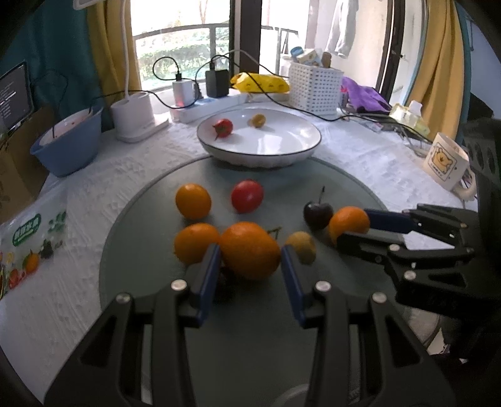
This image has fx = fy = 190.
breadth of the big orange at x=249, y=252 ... 0.042 m
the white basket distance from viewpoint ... 0.328 m
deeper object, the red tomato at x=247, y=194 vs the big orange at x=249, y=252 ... The red tomato
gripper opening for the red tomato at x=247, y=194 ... 0.032 m
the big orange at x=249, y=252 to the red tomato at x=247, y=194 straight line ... 0.069 m
